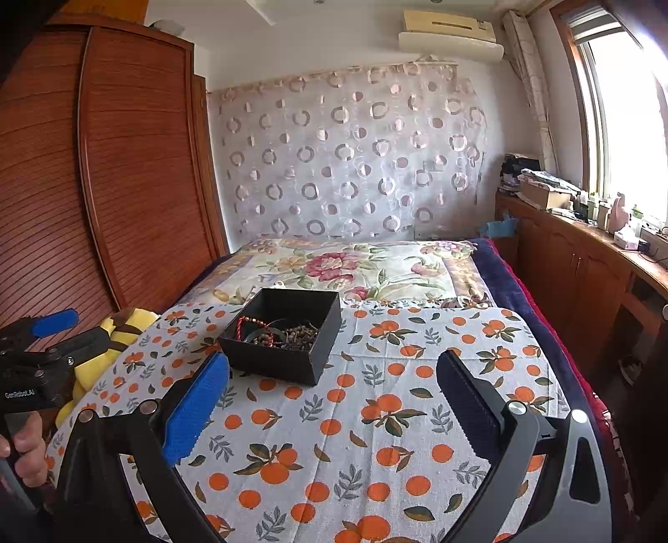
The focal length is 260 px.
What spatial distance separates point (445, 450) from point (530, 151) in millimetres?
2482

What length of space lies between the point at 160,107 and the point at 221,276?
921 millimetres

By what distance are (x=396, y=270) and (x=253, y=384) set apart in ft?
3.09

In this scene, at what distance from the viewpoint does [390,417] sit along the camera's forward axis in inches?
9.29

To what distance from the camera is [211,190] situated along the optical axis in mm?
2081

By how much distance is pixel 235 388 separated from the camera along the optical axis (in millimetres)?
288

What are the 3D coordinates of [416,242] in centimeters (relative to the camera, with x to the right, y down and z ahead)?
(47.3, -22.0, 139.3)

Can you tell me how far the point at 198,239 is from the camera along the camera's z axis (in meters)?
1.26

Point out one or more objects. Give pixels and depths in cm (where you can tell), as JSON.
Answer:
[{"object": "red bead string", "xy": [250, 324]}, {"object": "box", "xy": [283, 334], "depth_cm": 34.6}]

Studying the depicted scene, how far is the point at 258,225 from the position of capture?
2.30 metres

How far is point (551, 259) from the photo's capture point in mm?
1125

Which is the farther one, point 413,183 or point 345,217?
point 345,217

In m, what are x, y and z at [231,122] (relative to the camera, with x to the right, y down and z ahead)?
(-0.918, -1.436, 1.867)

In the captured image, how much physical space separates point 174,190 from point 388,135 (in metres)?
1.59

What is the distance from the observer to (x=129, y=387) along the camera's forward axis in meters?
0.28

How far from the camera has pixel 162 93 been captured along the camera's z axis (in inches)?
30.70

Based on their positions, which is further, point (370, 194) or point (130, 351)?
point (370, 194)

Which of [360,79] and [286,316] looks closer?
[286,316]
